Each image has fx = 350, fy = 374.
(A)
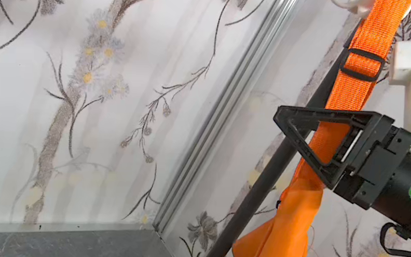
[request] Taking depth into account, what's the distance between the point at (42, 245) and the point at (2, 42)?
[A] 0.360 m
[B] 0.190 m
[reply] [A] 0.360 m
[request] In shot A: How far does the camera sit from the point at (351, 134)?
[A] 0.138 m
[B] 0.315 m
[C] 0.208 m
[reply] [B] 0.315 m
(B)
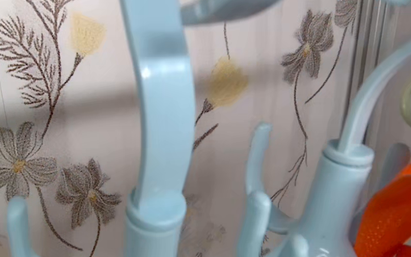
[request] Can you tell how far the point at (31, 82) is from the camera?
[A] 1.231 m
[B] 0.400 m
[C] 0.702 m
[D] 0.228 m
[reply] [B] 0.400 m
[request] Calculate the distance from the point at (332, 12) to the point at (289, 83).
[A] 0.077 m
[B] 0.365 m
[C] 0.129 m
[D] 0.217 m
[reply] [C] 0.129 m
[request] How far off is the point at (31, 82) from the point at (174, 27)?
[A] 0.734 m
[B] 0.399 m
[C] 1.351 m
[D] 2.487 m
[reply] [B] 0.399 m
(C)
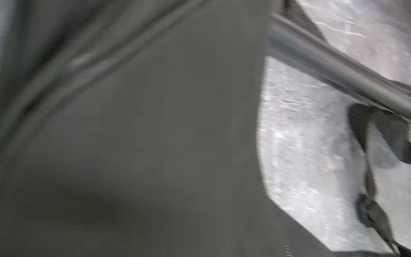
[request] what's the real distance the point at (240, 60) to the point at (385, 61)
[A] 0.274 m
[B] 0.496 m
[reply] [A] 0.274 m
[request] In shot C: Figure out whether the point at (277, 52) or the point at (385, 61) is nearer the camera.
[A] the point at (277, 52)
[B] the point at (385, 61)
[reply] [A] the point at (277, 52)
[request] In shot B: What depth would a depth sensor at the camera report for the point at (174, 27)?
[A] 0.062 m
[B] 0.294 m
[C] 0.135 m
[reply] [A] 0.062 m
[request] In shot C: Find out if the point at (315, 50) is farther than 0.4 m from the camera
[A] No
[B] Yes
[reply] [A] No
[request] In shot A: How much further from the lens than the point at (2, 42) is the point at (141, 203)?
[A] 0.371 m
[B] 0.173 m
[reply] [A] 0.371 m
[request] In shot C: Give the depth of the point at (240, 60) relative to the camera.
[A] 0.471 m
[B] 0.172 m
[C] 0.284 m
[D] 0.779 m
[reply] [B] 0.172 m
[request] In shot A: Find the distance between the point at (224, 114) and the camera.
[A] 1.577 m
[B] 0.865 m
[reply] [B] 0.865 m
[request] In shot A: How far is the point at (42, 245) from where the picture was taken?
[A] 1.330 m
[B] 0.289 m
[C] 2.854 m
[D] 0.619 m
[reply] [D] 0.619 m
